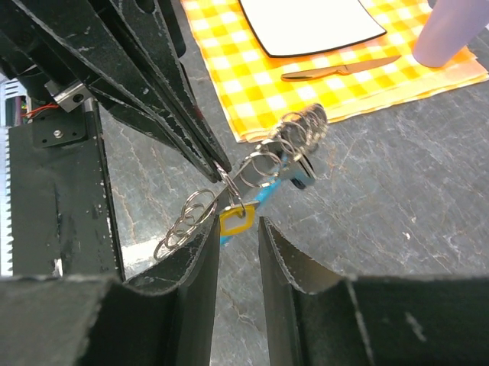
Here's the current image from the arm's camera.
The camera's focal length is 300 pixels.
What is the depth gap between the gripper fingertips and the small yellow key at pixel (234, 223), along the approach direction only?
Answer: about 0.3 inches
